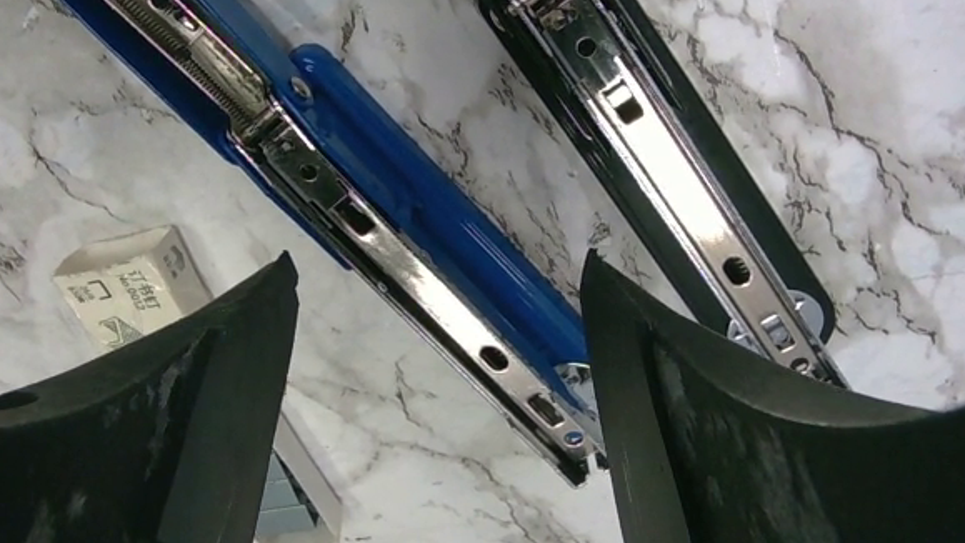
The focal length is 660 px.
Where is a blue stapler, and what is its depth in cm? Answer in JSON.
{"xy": [284, 115], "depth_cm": 14.8}
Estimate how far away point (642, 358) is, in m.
0.096
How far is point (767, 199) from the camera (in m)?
0.187
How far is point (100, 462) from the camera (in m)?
0.067
